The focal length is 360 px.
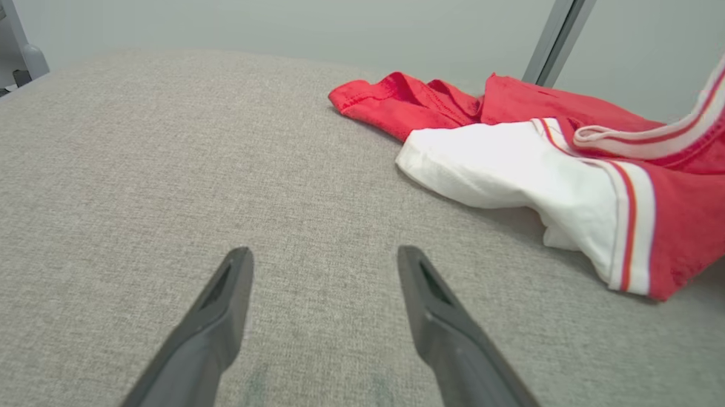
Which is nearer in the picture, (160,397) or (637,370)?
(160,397)

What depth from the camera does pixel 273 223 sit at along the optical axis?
19.0 centimetres

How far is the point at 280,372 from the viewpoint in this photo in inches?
5.46

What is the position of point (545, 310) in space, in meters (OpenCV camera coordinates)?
(0.084, 0.050, 0.175)

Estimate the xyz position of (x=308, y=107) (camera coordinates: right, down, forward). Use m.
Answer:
(-0.044, -0.077, 0.292)

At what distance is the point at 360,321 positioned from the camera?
6.21 inches

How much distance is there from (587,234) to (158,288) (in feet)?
0.66

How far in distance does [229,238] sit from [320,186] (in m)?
0.06

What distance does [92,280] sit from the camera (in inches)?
6.06

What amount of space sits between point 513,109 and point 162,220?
25.2 cm

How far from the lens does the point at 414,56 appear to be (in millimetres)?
642

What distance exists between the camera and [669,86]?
67.2cm

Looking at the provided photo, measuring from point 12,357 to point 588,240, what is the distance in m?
0.26

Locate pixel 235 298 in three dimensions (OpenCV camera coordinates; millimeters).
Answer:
(-30, 22, 82)

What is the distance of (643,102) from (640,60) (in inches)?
3.38

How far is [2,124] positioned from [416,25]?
1.842ft

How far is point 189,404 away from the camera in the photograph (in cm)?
6.2

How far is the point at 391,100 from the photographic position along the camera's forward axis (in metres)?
0.28

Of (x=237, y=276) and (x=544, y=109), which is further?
(x=544, y=109)

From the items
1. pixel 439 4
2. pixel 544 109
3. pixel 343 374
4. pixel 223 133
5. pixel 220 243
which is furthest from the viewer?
pixel 439 4

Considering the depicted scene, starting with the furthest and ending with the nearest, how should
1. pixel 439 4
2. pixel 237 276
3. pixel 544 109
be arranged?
pixel 439 4
pixel 544 109
pixel 237 276

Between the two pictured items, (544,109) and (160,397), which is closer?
(160,397)

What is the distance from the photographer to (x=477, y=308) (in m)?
0.17
